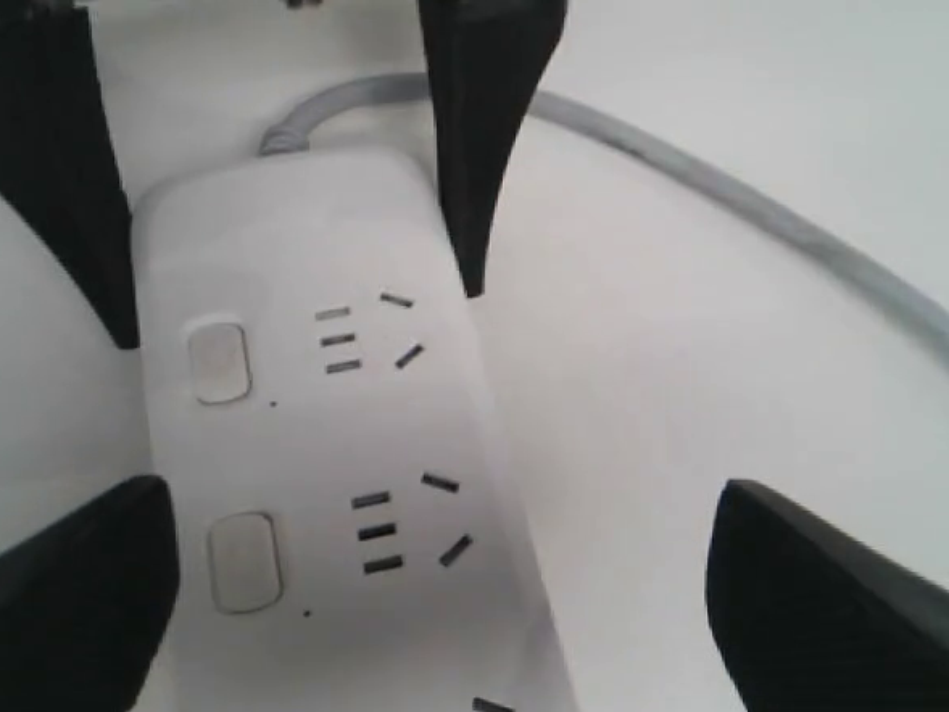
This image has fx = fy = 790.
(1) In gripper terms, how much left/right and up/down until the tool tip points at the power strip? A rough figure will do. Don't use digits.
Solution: Left by one inch and down by one inch
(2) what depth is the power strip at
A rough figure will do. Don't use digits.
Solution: Six inches
